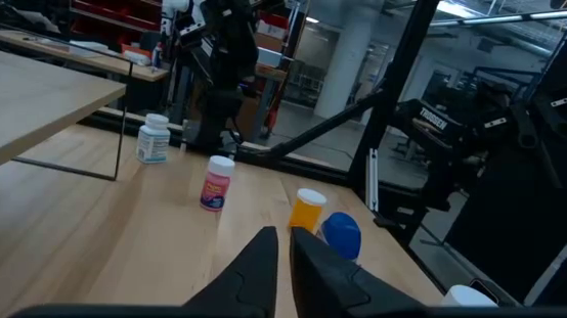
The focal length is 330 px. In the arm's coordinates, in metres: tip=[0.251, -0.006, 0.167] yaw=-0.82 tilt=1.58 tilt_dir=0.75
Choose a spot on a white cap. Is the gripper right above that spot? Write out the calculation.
White cap: pixel (309, 195)
Where the gripper would land: below the image
Offset right in the image ≈ 0.098 m
Offset up in the image ≈ 0.368 m
Image right, in the arm's axes = (cos(yaw), sin(yaw)) = (cos(-0.82), sin(-0.82)) = (0.682, -0.731)
Image up, in the arm's axes = (-sin(yaw), cos(yaw)) = (0.731, 0.682)
Move = offset right × image right + offset up × image up = 0.098 × (0.682, -0.731) + 0.368 × (0.731, 0.682) = (0.336, 0.179) m
New position = tip + move = (0.251, -0.006) + (0.336, 0.179) = (0.587, 0.173) m
Distance to move = √(0.336² + 0.179²) = 0.381 m
Lined up (within 0.02 m)? 0.381 ≥ 0.02, so no
